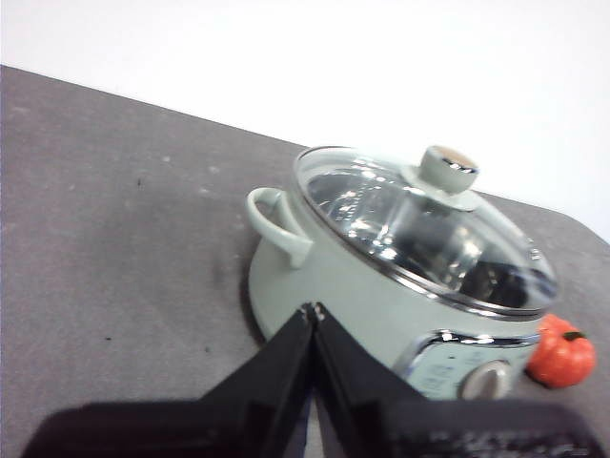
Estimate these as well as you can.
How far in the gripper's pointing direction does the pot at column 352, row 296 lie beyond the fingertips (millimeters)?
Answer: 139 millimeters
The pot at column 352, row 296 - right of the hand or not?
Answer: yes
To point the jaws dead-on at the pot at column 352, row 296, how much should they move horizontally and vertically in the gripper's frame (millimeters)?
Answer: right 27 millimeters / down 70 millimeters
